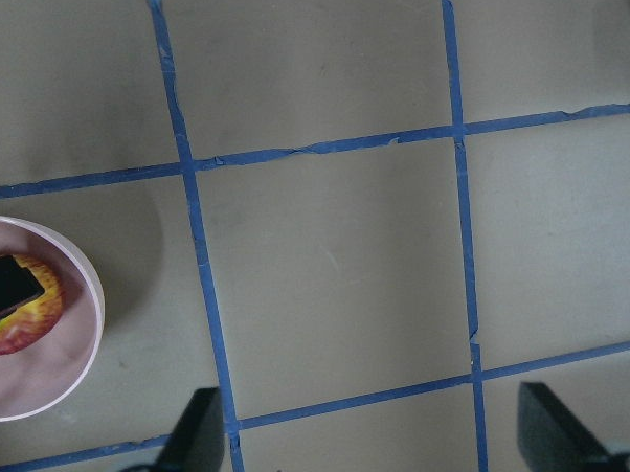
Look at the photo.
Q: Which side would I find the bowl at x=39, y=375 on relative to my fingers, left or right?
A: left
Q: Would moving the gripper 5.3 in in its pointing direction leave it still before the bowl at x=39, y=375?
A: yes
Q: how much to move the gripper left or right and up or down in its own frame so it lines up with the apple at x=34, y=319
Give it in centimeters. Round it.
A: 23 cm to the left / 3 cm down
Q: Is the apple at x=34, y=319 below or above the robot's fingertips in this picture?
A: above
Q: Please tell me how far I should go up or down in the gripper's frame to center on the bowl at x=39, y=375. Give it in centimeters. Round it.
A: 9 cm down
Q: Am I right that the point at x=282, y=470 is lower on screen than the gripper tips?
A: yes
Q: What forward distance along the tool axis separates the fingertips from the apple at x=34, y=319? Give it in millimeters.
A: approx. 189 mm
